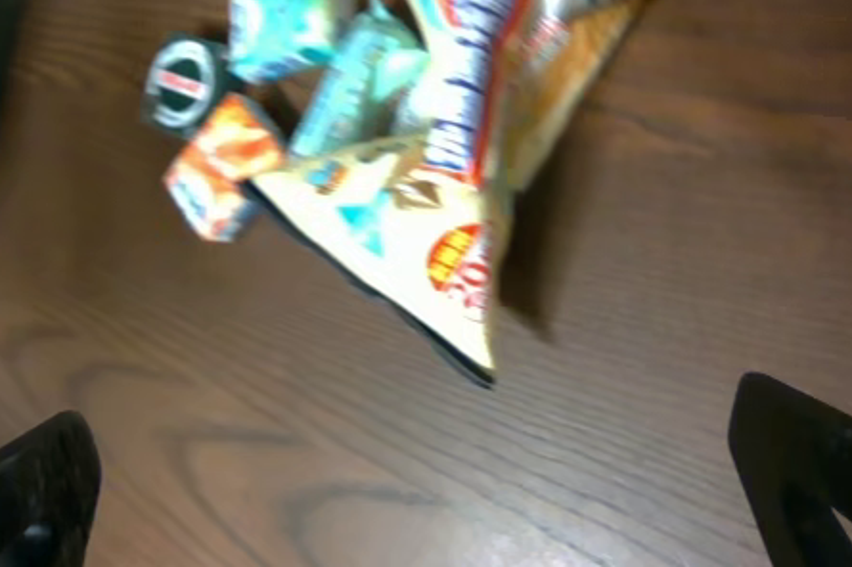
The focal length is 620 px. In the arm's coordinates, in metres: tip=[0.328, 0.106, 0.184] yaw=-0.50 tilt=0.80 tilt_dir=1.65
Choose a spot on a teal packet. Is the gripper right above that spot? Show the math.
Teal packet: pixel (291, 10)
Spot straight below the gripper: (622, 390)
Error right in the picture ~ -0.152 m
Error up in the picture ~ 0.197 m
Picture right, in the arm's axes = (cos(yaw), sin(yaw)) = (cos(-0.50), sin(-0.50)) = (0.878, -0.479)
Picture up, in the arm's axes = (-sin(yaw), cos(yaw)) = (0.479, 0.878)
Move = error right * picture right + error up * picture up = -0.152 * (0.878, -0.479) + 0.197 * (0.479, 0.878) = (-0.039, 0.246) m
Target = tip + move = (0.328, 0.106) + (-0.039, 0.246) = (0.289, 0.352) m
Distance to move = sqrt((-0.039)**2 + 0.246**2) = 0.249 m
Lined up (within 0.02 m)? 0.249 >= 0.02, so no
